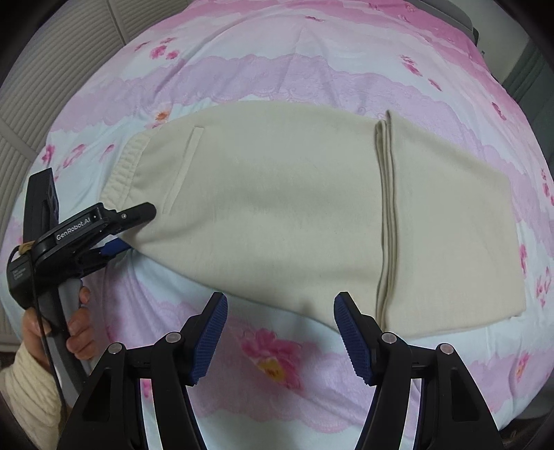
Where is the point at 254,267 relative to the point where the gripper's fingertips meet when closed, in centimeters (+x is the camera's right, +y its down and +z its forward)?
(-2.4, -1.0, 6.4)

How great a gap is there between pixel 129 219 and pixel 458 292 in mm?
361

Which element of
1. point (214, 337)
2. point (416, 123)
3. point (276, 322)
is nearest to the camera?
point (214, 337)

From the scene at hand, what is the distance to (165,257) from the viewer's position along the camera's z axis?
192 mm

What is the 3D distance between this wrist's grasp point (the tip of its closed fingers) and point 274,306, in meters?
0.065

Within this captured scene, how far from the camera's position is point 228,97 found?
0.244m

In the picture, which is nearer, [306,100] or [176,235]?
[176,235]

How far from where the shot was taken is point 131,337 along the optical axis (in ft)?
0.596

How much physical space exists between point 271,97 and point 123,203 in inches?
8.87

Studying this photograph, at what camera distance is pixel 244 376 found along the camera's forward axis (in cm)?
17.4

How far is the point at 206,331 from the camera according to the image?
0.265 ft

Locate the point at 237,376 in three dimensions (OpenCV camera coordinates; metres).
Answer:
(-0.041, 0.134, 0.174)

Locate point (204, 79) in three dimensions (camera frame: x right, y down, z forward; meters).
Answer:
(-0.123, -0.259, 0.262)

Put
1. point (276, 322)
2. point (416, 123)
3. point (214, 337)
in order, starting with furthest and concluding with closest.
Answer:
point (416, 123)
point (276, 322)
point (214, 337)

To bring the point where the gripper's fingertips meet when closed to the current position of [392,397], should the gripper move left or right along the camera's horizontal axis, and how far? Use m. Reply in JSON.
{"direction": "right", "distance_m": 0.032}

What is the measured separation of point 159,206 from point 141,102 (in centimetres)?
26.1

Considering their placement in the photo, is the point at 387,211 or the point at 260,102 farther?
the point at 260,102

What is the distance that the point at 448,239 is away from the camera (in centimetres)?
19.6

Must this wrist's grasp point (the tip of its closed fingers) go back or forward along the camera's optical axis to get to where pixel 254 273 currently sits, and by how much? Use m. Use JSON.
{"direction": "forward", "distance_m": 0.063}

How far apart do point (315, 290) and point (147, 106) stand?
0.387 m

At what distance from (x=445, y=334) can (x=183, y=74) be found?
55.8 centimetres

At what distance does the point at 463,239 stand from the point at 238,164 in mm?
283

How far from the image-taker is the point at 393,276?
0.181 meters

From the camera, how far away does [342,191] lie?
8.26 inches

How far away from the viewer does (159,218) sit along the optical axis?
187 mm

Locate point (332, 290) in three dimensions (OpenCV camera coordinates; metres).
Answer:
(0.049, 0.049, 0.192)

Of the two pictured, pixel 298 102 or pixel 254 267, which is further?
pixel 298 102
